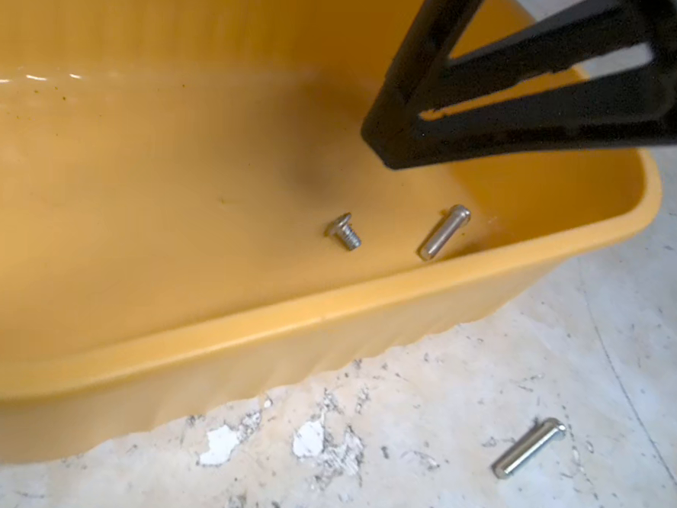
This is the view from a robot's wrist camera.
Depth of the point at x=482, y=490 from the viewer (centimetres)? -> 16.8 centimetres.
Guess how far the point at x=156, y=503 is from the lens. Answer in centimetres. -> 12.3 centimetres.
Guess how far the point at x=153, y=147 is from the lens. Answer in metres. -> 0.192 metres.
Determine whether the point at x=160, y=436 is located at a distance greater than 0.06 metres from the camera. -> Yes.
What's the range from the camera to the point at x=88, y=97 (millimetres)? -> 194 millimetres.
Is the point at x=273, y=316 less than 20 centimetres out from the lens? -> Yes.
